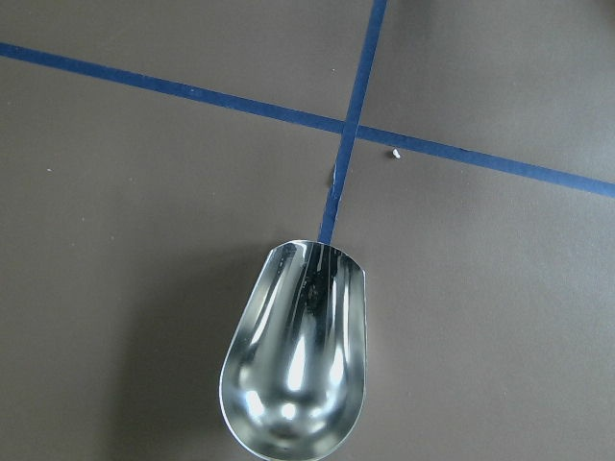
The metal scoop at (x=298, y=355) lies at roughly 0.316 metres from the camera.
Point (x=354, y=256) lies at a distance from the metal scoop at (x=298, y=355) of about 0.084 metres.
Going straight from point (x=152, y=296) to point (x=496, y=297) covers 0.263 metres.
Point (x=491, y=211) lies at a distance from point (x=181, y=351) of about 0.260 metres.
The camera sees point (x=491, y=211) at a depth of 0.342 metres.
